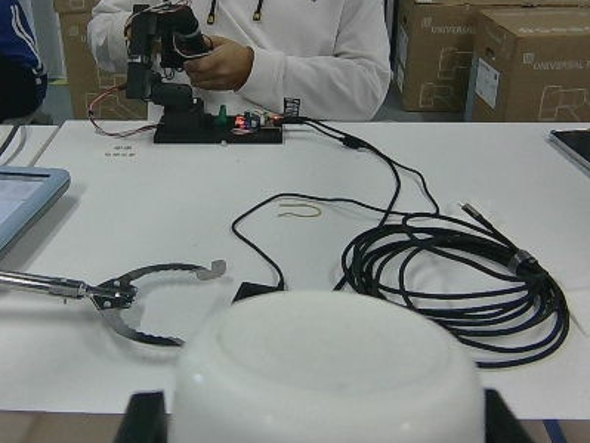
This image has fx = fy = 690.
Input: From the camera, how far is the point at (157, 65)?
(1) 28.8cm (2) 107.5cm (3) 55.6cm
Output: 2
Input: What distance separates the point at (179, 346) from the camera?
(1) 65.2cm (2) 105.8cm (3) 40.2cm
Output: 1
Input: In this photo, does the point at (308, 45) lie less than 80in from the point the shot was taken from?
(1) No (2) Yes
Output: 2
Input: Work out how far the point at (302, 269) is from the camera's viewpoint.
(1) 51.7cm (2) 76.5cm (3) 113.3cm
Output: 2
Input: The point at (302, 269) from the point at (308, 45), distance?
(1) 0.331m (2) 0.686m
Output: 2
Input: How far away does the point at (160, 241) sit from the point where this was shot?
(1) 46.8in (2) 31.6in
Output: 2
